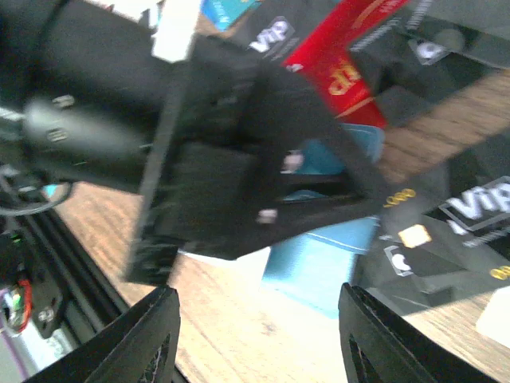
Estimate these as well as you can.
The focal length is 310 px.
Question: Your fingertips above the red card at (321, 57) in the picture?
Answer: No.

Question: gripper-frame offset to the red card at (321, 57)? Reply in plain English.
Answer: Looks like 1.4 in right, 2.6 in up and 5.0 in forward.

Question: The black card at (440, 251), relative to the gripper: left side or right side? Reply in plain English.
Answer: The answer is right.

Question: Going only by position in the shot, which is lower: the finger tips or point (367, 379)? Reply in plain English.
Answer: Point (367, 379) is lower in the shot.

